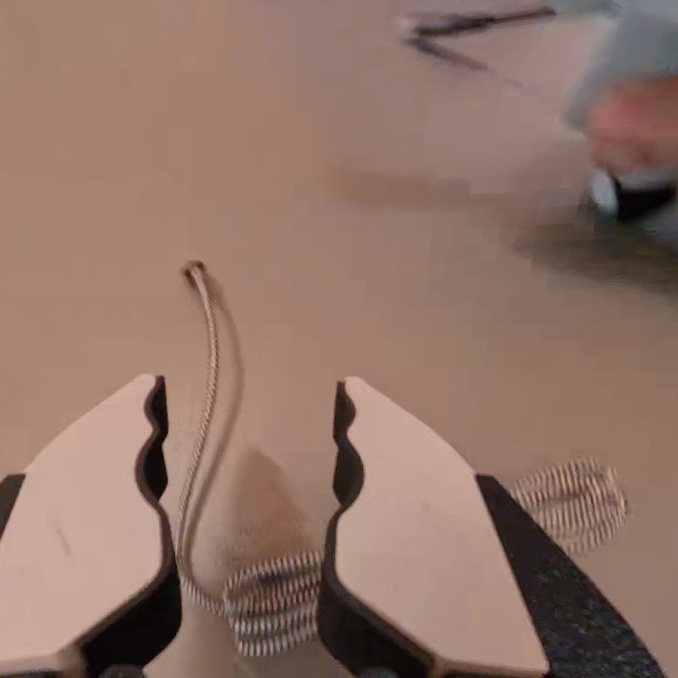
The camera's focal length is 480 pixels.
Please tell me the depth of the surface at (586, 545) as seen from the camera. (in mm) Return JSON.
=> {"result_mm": 210}
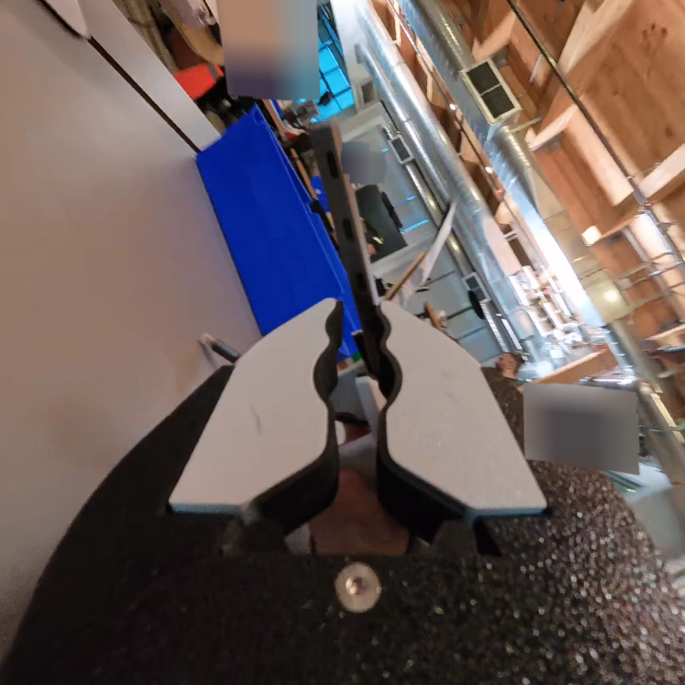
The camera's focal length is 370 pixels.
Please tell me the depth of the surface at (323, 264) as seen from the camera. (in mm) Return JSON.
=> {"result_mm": 390}
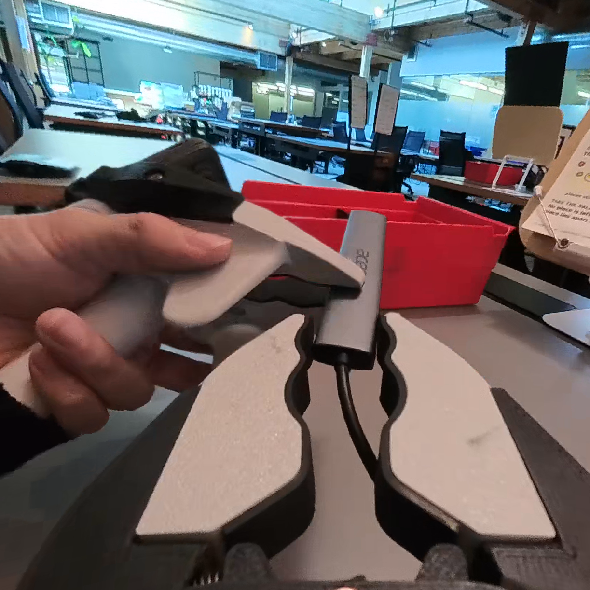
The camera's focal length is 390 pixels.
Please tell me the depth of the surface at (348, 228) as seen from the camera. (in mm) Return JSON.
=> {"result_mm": 195}
